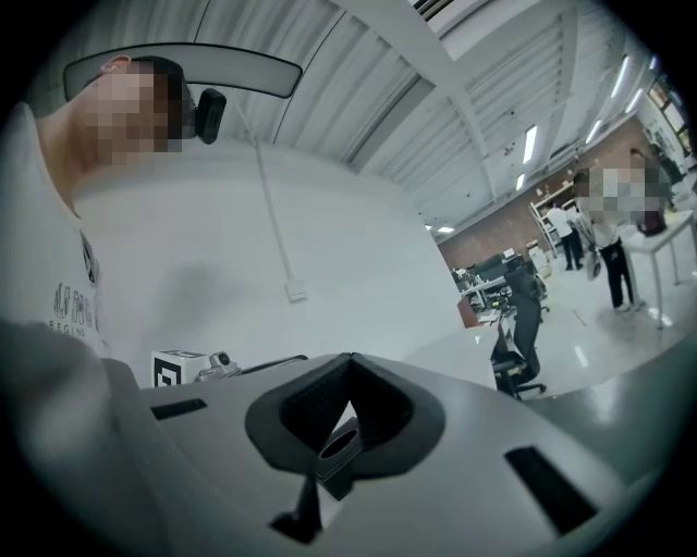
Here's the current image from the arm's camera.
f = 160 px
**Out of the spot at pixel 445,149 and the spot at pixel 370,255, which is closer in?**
the spot at pixel 370,255

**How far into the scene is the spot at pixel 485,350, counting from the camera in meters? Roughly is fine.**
0.6 meters

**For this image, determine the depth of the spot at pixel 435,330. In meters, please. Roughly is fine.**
1.2 meters

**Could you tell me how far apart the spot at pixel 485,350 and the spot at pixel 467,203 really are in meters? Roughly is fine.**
4.9 meters

